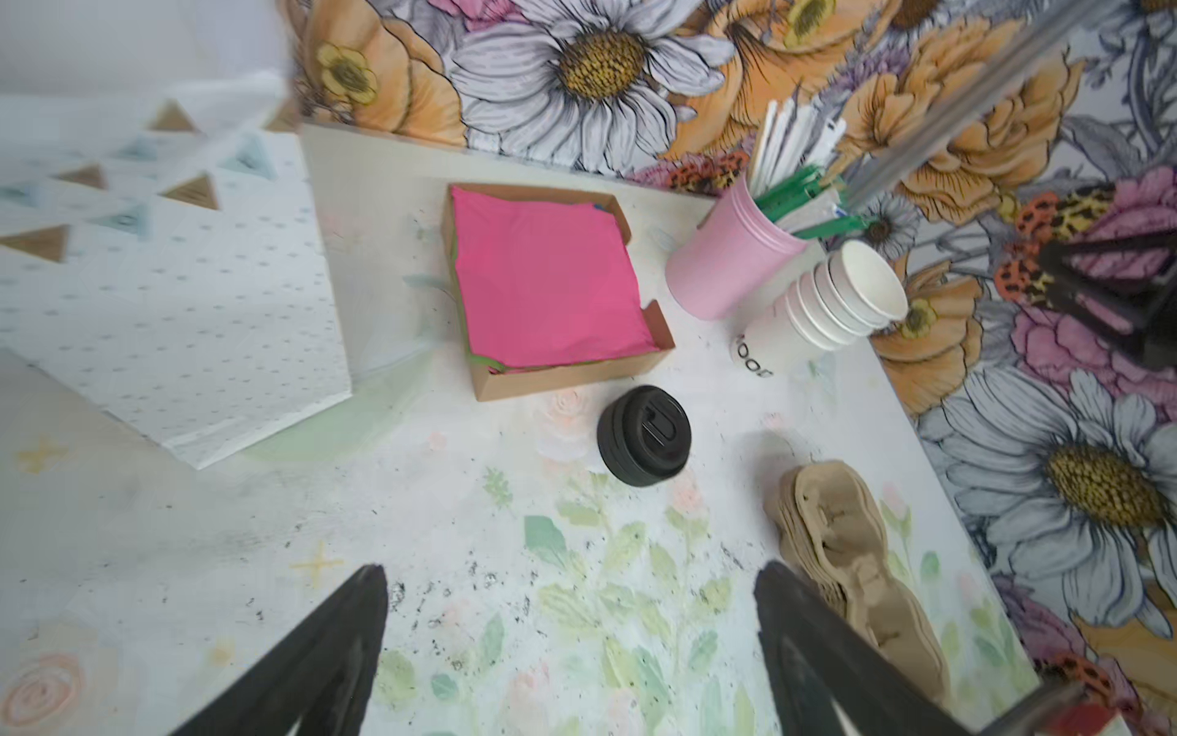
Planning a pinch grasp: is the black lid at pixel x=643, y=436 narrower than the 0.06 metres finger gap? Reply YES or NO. NO.
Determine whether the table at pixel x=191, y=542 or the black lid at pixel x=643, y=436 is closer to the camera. Looking at the table at pixel x=191, y=542 and the black lid at pixel x=643, y=436, the camera sits closer to the table.
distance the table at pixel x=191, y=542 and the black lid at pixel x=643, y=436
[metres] The actual distance between the table at pixel x=191, y=542 and the black lid at pixel x=643, y=436 is close to 0.342 metres.
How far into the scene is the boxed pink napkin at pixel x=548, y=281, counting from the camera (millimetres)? The boxed pink napkin at pixel x=548, y=281 sits 435 millimetres from the camera.
